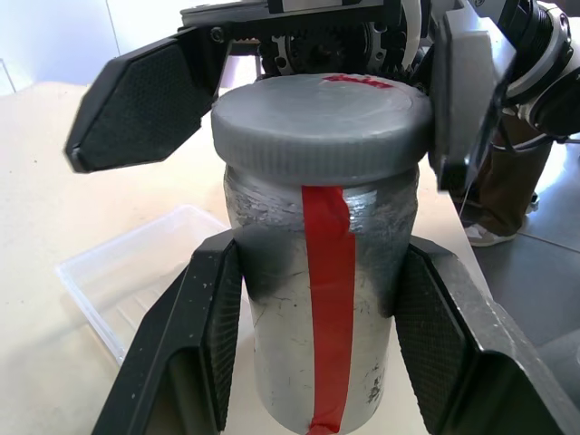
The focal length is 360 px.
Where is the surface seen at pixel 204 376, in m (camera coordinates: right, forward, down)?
(-0.015, 0.063, 0.028)

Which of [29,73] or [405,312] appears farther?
[29,73]

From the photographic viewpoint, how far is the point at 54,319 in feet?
0.834

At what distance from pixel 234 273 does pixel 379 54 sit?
0.084m

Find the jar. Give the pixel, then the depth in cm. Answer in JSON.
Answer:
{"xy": [327, 300], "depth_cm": 7.8}

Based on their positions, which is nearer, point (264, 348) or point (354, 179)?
point (354, 179)

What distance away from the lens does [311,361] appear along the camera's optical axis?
0.089 m

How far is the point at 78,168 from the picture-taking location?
0.071 meters

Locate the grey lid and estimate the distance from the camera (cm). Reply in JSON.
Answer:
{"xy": [322, 112], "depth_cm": 7.2}

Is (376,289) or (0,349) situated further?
(0,349)

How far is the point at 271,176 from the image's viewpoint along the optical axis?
0.221ft

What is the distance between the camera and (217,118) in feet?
0.242

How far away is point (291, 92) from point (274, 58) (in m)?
0.038

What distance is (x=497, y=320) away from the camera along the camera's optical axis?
61 millimetres

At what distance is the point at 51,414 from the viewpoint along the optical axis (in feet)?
0.662

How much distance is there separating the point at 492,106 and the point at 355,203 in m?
0.029

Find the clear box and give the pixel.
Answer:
(136, 272)

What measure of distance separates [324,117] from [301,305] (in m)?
0.041

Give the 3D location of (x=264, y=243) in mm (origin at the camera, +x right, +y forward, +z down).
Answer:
(-6, 77, 5)

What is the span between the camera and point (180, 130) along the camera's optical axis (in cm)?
10.1
